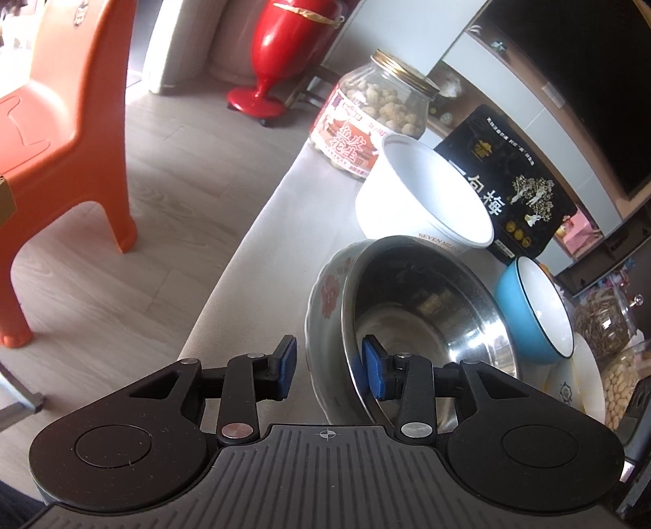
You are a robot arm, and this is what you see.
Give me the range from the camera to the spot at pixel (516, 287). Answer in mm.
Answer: Maybe 276 mm.
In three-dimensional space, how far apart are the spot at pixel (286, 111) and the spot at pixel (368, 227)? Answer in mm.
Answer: Around 1158 mm.
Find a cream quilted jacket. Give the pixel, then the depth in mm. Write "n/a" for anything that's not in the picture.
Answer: n/a
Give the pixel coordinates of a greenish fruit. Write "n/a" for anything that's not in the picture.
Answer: n/a
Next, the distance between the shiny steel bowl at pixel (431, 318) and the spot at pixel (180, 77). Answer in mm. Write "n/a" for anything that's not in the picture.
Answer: I'd say 1350 mm.
